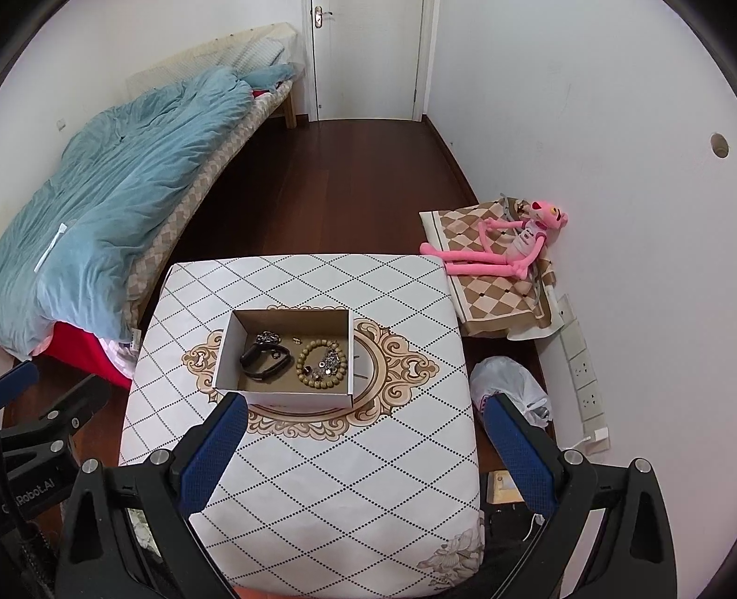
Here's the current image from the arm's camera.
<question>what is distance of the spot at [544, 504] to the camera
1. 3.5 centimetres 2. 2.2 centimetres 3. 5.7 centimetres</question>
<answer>3. 5.7 centimetres</answer>
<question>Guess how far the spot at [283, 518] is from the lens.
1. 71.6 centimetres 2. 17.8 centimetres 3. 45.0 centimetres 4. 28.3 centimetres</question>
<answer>4. 28.3 centimetres</answer>
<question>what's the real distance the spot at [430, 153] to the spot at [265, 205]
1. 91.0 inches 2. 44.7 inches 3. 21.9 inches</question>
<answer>2. 44.7 inches</answer>
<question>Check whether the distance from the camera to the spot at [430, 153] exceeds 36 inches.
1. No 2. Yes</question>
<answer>2. Yes</answer>
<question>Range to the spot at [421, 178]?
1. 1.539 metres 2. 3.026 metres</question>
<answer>1. 1.539 metres</answer>
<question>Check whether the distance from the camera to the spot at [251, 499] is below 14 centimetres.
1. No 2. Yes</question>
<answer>1. No</answer>
